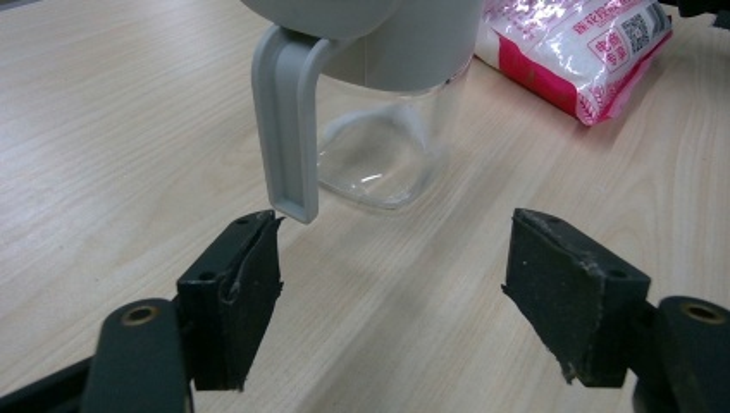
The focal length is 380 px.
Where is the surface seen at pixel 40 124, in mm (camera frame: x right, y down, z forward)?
(-205, -52, 234)

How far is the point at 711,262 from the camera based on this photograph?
17.4 centimetres

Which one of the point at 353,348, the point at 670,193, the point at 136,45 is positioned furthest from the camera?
the point at 136,45

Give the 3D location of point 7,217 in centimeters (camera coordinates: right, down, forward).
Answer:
(-17.6, 0.5, 18.2)

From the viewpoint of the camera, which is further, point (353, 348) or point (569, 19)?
point (569, 19)

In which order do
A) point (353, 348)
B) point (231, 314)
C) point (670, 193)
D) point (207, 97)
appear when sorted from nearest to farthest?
point (231, 314) < point (353, 348) < point (670, 193) < point (207, 97)

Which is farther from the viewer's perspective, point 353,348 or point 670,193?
point 670,193

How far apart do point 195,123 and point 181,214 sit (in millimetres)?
78

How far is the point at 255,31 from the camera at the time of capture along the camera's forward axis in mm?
331

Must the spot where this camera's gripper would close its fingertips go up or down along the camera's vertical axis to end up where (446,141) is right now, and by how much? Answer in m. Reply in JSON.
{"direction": "up", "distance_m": 0.047}

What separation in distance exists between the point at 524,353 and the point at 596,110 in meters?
0.16

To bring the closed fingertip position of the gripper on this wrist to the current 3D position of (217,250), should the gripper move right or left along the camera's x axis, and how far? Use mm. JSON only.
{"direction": "left", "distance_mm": 40}

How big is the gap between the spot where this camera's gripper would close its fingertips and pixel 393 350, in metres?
0.06

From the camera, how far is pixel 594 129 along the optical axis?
0.24 meters

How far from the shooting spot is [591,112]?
0.738 ft

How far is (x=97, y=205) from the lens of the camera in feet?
0.62

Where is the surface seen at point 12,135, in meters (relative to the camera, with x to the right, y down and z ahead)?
(-0.215, -0.044, 0.226)

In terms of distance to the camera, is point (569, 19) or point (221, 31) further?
point (221, 31)

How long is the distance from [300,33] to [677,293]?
0.618 feet

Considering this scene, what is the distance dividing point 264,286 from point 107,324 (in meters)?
0.03

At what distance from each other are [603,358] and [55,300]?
193mm

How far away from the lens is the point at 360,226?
0.18m

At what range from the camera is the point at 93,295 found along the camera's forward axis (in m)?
0.16

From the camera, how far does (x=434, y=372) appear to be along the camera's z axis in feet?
0.45

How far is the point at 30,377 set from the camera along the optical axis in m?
0.13

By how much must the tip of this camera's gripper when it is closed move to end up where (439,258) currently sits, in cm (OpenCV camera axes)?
(2.5, 1.7, 5.8)

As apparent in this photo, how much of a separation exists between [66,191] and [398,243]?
0.18 meters
